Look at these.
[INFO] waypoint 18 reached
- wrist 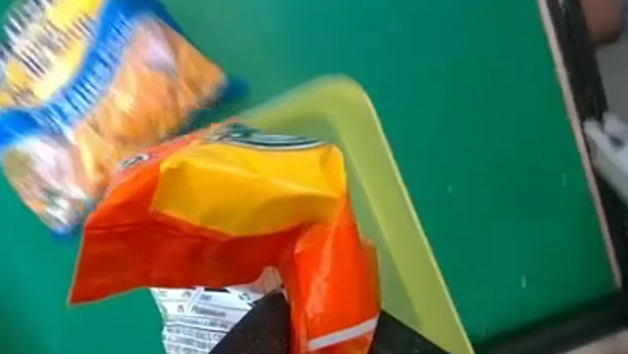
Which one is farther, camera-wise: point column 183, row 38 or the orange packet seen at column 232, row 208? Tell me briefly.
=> Point column 183, row 38, by depth.
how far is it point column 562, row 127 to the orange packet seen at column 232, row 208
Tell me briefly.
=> Just about 0.304 meters.
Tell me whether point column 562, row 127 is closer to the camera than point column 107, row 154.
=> no
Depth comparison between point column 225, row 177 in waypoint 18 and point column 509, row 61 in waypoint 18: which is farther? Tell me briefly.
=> Point column 509, row 61 in waypoint 18 sits farther back.
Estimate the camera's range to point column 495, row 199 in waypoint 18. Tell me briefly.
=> Point column 495, row 199 in waypoint 18 sits about 0.334 meters away.
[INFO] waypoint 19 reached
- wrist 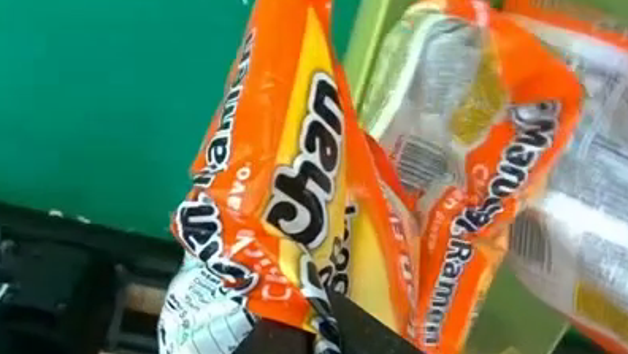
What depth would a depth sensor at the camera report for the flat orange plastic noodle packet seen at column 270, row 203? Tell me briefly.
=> Roughly 0.096 meters from the viewpoint.
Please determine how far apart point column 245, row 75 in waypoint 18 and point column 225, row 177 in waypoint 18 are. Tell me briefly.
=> 0.229 meters or so.
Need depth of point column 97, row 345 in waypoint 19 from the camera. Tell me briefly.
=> Maybe 0.232 meters.
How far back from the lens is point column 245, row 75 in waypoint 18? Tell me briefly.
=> Roughly 0.305 meters.
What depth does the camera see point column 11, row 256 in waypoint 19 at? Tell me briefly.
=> 0.243 meters or so.
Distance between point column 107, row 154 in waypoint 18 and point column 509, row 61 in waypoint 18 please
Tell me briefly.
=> That's roughly 0.243 meters.
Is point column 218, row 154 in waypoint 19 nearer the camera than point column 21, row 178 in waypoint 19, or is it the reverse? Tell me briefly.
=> The nearer one is point column 218, row 154 in waypoint 19.
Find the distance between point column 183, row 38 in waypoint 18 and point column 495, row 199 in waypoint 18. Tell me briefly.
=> It comes to 0.211 meters.
